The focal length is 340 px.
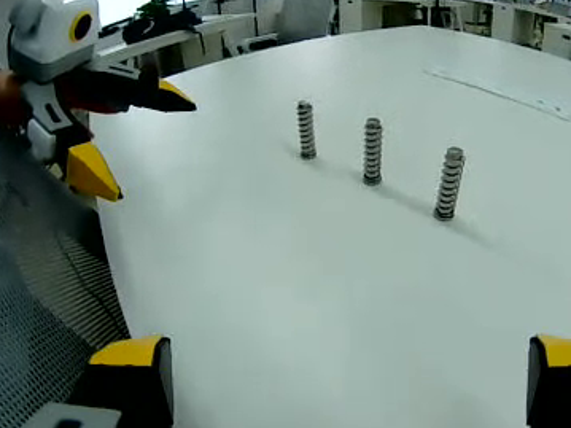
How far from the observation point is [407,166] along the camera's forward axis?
1.005 feet

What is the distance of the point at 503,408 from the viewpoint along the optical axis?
0.404 feet

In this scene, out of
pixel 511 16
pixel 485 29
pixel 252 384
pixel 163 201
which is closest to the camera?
pixel 252 384

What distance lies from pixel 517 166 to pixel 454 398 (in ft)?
0.843

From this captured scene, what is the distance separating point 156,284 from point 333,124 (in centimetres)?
27.8

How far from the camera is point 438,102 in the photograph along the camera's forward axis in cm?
42.6

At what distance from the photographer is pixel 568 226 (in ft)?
0.670

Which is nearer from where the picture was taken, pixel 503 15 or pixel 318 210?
pixel 318 210

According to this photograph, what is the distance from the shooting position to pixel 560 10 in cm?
390.5

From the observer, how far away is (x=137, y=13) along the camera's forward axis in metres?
2.539

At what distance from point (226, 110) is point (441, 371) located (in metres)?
0.447

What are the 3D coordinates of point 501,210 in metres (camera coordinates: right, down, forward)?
(0.178, 0.000, 0.236)

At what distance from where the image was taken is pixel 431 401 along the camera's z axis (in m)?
0.139

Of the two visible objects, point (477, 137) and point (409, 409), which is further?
point (477, 137)

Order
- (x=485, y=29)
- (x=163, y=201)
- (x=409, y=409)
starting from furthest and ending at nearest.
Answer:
(x=485, y=29) > (x=163, y=201) > (x=409, y=409)

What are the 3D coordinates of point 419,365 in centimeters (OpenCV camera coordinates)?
(6.8, 8.4, 15.7)

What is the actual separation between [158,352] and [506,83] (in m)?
0.655

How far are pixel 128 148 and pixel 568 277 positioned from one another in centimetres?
51.2

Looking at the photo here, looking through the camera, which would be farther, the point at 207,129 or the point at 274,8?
the point at 274,8

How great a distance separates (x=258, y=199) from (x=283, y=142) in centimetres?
10.8

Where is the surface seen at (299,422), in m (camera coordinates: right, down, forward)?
(0.002, 0.105, 0.145)

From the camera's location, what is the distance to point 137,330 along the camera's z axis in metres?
0.201

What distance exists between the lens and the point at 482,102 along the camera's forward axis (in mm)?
416
